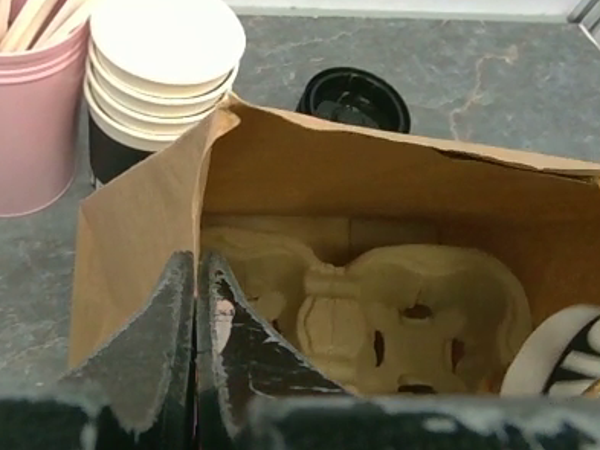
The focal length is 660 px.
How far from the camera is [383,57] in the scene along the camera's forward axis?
0.680 m

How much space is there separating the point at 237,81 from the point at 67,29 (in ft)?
0.832

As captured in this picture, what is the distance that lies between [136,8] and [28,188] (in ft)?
0.482

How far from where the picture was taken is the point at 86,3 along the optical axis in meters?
0.347

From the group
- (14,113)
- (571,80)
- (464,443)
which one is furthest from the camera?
(571,80)

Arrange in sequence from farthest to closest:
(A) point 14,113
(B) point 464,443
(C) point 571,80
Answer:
1. (C) point 571,80
2. (A) point 14,113
3. (B) point 464,443

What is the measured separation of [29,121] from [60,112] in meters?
0.021

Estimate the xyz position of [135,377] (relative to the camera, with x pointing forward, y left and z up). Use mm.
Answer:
(81, 21, -19)

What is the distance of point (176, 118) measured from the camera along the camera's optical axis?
37.5cm

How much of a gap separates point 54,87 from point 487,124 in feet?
1.475

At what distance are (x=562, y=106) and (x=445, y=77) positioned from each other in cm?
13.5

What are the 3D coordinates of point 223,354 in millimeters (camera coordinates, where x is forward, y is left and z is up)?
(91, 11, -18)

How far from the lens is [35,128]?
381 mm

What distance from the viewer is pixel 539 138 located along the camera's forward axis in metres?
0.689

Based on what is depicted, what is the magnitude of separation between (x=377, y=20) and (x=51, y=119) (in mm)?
432

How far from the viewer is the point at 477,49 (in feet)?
2.430

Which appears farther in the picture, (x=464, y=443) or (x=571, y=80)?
(x=571, y=80)

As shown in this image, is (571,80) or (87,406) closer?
(87,406)

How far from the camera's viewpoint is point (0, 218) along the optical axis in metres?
0.440

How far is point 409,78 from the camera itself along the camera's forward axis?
0.674 m

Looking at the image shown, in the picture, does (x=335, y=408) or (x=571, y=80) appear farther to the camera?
(x=571, y=80)

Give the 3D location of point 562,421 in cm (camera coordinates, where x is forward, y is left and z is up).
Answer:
(3.6, -1.3, -1.0)

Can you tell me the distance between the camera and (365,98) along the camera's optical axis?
0.565 m
